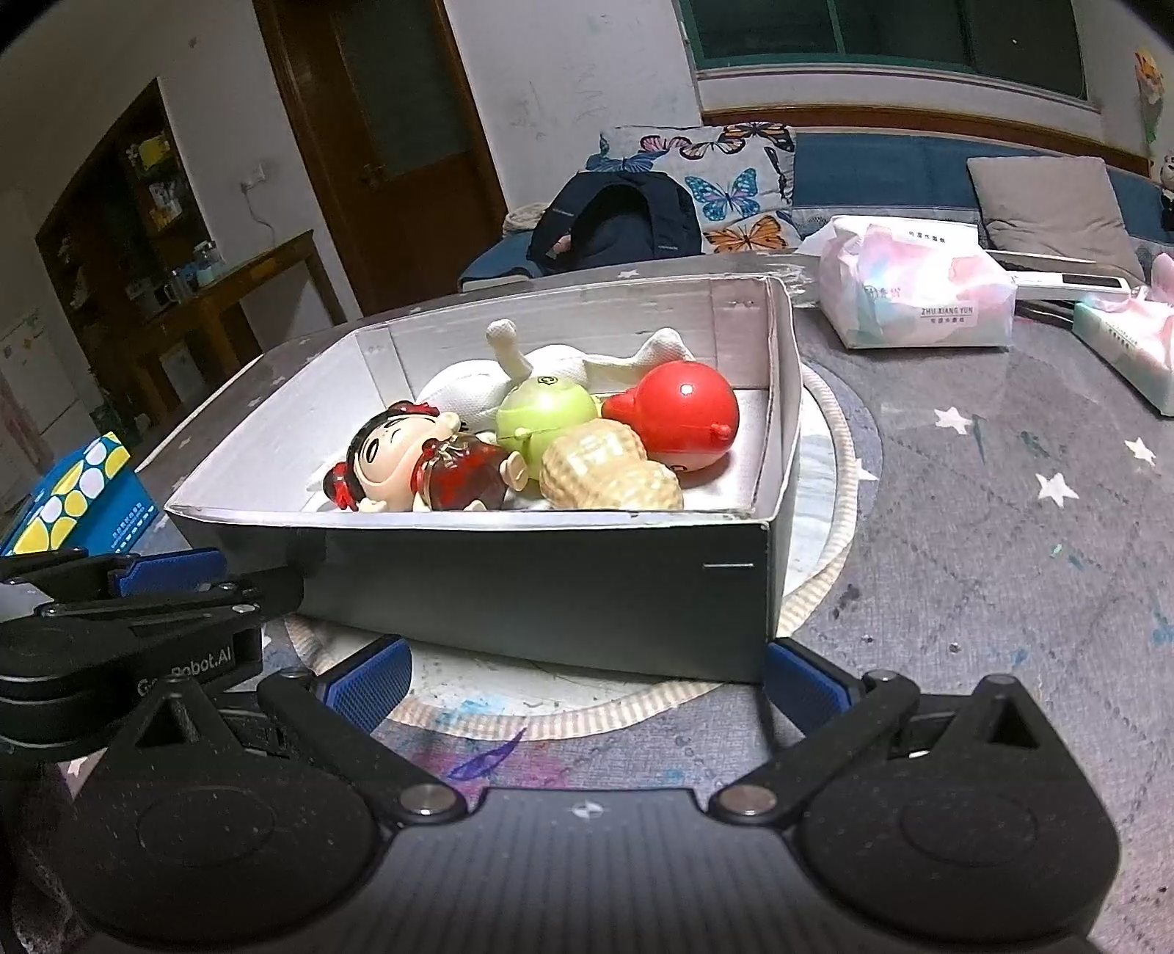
(1) What is the depth value of the red toy @ 682,409?
a: 616 millimetres
b: 364 millimetres
c: 216 millimetres
Solution: c: 216 millimetres
(2) I'm about to grab the red toy @ 682,409. How wide is it?
a: 91 millimetres
b: 45 millimetres
c: 379 millimetres
d: 186 millimetres
Solution: b: 45 millimetres
